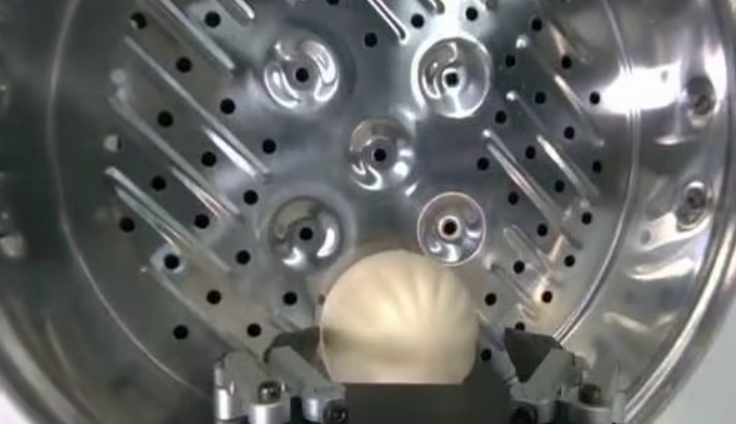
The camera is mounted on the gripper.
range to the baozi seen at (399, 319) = 0.219 metres
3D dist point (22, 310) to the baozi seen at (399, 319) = 0.144 metres
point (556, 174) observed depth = 0.255 metres
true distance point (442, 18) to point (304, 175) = 0.102 metres
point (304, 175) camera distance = 0.235 metres
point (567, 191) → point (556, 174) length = 0.012 metres
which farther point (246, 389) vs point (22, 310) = point (22, 310)
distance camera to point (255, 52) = 0.226 metres
